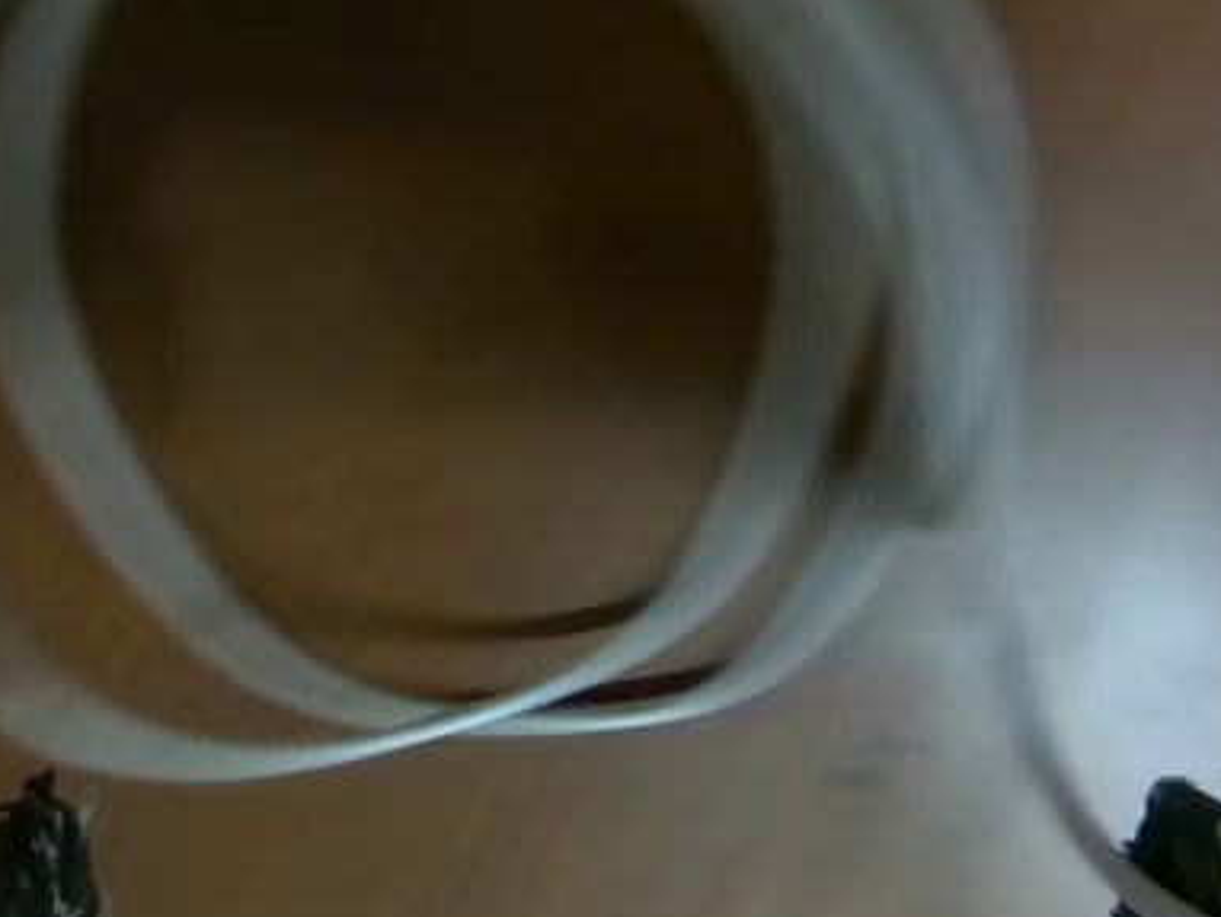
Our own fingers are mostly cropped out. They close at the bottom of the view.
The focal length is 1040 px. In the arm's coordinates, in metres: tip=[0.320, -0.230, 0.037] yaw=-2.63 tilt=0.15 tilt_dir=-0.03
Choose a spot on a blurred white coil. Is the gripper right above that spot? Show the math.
Blurred white coil: pixel (145, 736)
Spot straight below the gripper: (633, 655)
Error right in the picture ≈ -0.073 m
Error up in the picture ≈ -0.020 m
Picture right, in the arm's axes = (cos(yaw), sin(yaw)) = (cos(-2.63), sin(-2.63)) = (-0.872, -0.490)
Picture up, in the arm's axes = (-sin(yaw), cos(yaw)) = (0.490, -0.872)
Move = error right × picture right + error up × picture up = -0.073 × (-0.872, -0.490) + (-0.020) × (0.490, -0.872) = (0.054, 0.053) m
Target = tip + move = (0.320, -0.230) + (0.054, 0.053) = (0.374, -0.177) m
Distance to move = √(0.054² + 0.053²) = 0.076 m
Lined up (within 0.02 m)? 0.076 ≥ 0.02, so no
